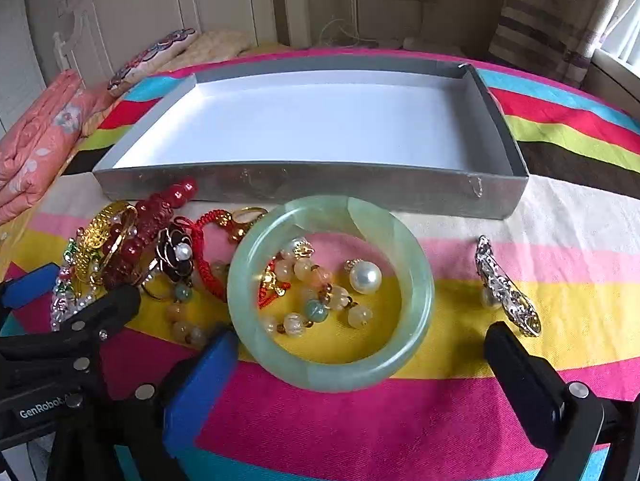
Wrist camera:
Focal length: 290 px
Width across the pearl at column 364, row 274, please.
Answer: 0.5 inches.
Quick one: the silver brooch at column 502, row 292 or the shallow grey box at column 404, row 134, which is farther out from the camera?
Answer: The shallow grey box.
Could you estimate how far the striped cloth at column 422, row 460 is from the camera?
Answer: 3.3 inches.
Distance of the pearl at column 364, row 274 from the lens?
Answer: 4.7 inches.
